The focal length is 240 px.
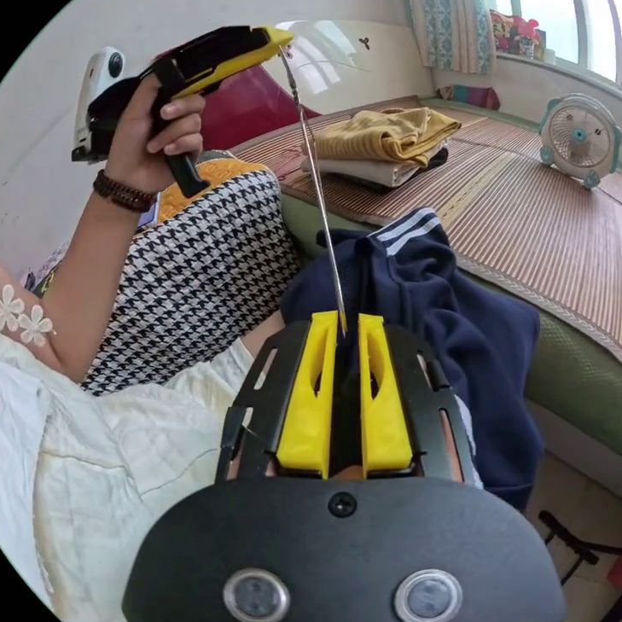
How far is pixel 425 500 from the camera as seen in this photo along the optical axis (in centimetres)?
3.9

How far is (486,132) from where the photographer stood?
758 millimetres

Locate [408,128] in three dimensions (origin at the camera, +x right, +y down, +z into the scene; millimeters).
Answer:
(219, -457, 460)

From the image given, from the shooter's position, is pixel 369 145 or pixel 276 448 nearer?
pixel 276 448

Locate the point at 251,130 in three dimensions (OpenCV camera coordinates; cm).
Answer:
(-27.8, -75.3, 83.9)

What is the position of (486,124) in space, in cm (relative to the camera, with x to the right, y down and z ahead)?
(90.4, -105.6, 84.1)

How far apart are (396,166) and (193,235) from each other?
48.9 centimetres

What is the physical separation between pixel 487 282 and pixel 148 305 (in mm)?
718

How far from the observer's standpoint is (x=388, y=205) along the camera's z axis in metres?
0.520

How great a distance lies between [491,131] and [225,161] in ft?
3.961

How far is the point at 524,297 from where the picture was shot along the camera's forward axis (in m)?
0.295

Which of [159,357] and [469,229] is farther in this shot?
[159,357]

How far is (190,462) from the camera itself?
0.540ft

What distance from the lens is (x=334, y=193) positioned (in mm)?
626

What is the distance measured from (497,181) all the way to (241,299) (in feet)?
2.689

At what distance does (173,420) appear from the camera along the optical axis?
0.200 m

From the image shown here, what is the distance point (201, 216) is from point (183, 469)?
52.2 cm

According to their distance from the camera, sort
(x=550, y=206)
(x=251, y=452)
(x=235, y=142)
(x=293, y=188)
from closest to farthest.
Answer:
1. (x=251, y=452)
2. (x=550, y=206)
3. (x=293, y=188)
4. (x=235, y=142)

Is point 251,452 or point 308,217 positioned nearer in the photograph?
point 251,452

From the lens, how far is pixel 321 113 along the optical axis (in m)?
0.967

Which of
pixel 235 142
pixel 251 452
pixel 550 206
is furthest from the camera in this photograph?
pixel 235 142

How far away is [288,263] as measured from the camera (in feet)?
2.372

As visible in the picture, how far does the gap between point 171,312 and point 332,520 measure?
63.0 centimetres
